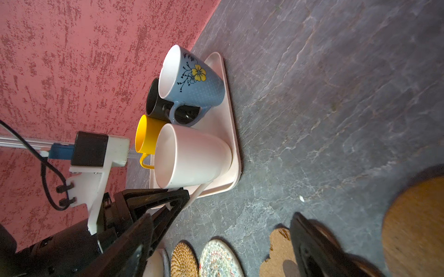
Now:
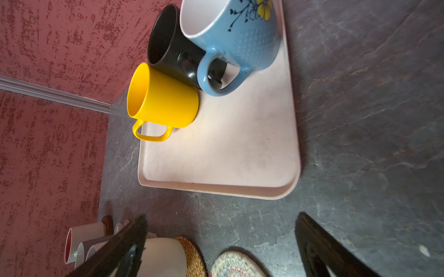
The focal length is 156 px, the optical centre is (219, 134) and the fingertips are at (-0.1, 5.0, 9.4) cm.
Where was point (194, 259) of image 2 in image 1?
[189, 256]
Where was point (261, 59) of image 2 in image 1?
[211, 100]
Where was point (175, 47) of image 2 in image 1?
[160, 102]
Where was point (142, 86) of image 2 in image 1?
[143, 130]
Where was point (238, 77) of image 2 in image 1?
[201, 113]
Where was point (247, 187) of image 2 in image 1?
[216, 188]
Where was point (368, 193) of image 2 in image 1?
[275, 171]
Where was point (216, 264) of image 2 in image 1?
[202, 254]
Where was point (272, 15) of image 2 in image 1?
[209, 75]
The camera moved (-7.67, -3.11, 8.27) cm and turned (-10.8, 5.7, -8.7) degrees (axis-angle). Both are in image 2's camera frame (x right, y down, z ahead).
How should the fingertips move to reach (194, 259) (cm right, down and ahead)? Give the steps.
Same point in image 1: (189, 256)
Lens distortion: small
Corrected for the turn = (189, 256) rotated by (10.8, -5.7, 8.7) degrees = (162, 211)
Shift in y = 211 - 259 = -48 px
Pixels from centre = 211 - 134 = 77 px
Depth = (focal length · move down - pixels from centre · move ahead) / shift = (156 · (-3.11) - 77 · 8.27) / (-48) = (-485.16 - 636.79) / (-48) = -1121.95 / (-48) = 23.4 cm
Right of the camera ≈ -3.6 cm
Down from the camera ≈ 17.6 cm
From the fingertips = (right, down, depth) - fingertips = (-3.6, 17.6, 23.4) - (-0.1, 5.0, 9.4) = (-3.5, 12.6, 14.0) cm
Would the fingertips close on that exact spot? no
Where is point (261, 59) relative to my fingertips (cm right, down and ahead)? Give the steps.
Same point in image 1: (211, 100)
Lens distortion: small
Corrected for the turn = (211, 100) rotated by (10.8, -5.7, 8.7) degrees = (202, 65)
Shift in x = 202 - 261 = -59 px
Pixels from centre = 202 - 219 = -17 px
Depth = (focal length · move right - pixels from centre · move ahead) / shift = (156 · (-7.67) - (-17) · 8.27) / (-59) = (-1196.52 - (-140.59)) / (-59) = -1055.93 / (-59) = 17.9 cm
Right of the camera ≈ 4.9 cm
Down from the camera ≈ -8.1 cm
From the fingertips = (right, down, depth) - fingertips = (4.9, -8.1, 17.9) - (-0.1, 5.0, 9.4) = (5.0, -13.1, 8.5) cm
Would the fingertips close on that exact spot? no
